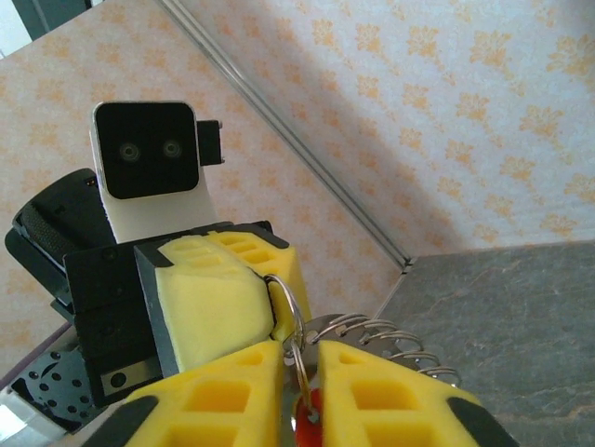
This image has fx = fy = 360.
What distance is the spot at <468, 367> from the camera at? From the viewpoint of this photo, the spot at <468, 367> is 55.8cm away.
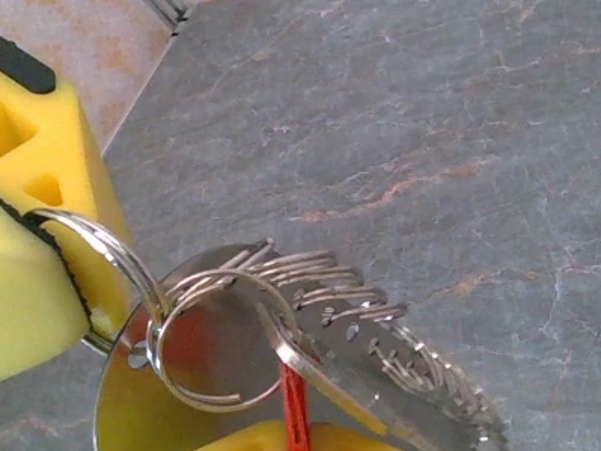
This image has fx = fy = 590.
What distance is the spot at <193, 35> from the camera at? From the viewpoint of this photo, the spot at <193, 35> is 82.0cm away.
